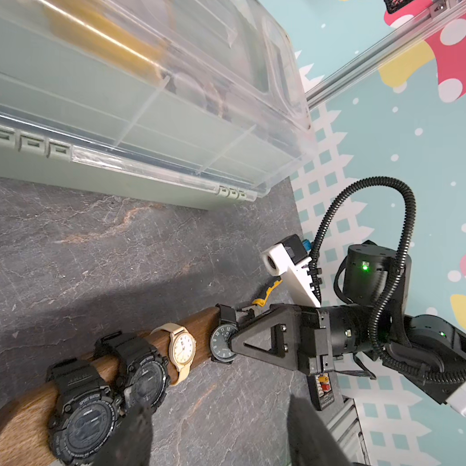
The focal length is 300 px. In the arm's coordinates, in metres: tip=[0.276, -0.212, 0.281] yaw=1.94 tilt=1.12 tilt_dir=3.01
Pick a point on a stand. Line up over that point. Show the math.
Stand: at (20, 435)
Where the gripper would land: (39, 410)
Error right in the picture ≈ -0.009 m
Error up in the picture ≈ -0.014 m
Picture right, in the arm's axes = (cos(yaw), sin(yaw)) = (cos(1.94), sin(1.94)) = (-0.361, 0.933)
Picture up, in the arm's axes = (-sin(yaw), cos(yaw)) = (-0.933, -0.361)
Move = error right × picture right + error up × picture up = -0.009 × (-0.361, 0.933) + (-0.014) × (-0.933, -0.361) = (0.016, -0.003) m
Goal = tip + move = (0.276, -0.212) + (0.016, -0.003) = (0.292, -0.215) m
Length of the move = √(0.016² + (-0.003)²) = 0.016 m
Lined up before moving (within 0.02 m)? 0.016 < 0.02, so yes
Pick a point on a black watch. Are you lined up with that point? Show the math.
Black watch: at (222, 345)
Where the gripper would land: (39, 410)
Error right in the picture ≈ 0.180 m
Error up in the picture ≈ 0.061 m
Picture right, in the arm's axes = (cos(yaw), sin(yaw)) = (cos(1.94), sin(1.94)) = (-0.361, 0.933)
Picture up, in the arm's axes = (-sin(yaw), cos(yaw)) = (-0.933, -0.361)
Move = error right × picture right + error up × picture up = 0.180 × (-0.361, 0.933) + 0.061 × (-0.933, -0.361) = (-0.122, 0.146) m
Goal = tip + move = (0.276, -0.212) + (-0.122, 0.146) = (0.154, -0.066) m
Length of the move = √((-0.122)² + 0.146²) = 0.190 m
Lined up (within 0.02 m)? 0.190 ≥ 0.02, so no
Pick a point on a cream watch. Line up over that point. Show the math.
Cream watch: at (181, 347)
Where the gripper would land: (39, 410)
Error right in the picture ≈ 0.119 m
Error up in the picture ≈ 0.053 m
Picture right, in the arm's axes = (cos(yaw), sin(yaw)) = (cos(1.94), sin(1.94)) = (-0.361, 0.933)
Picture up, in the arm's axes = (-sin(yaw), cos(yaw)) = (-0.933, -0.361)
Move = error right × picture right + error up × picture up = 0.119 × (-0.361, 0.933) + 0.053 × (-0.933, -0.361) = (-0.092, 0.092) m
Goal = tip + move = (0.276, -0.212) + (-0.092, 0.092) = (0.184, -0.120) m
Length of the move = √((-0.092)² + 0.092²) = 0.130 m
Lined up before moving (within 0.02 m)? 0.130 ≥ 0.02, so no
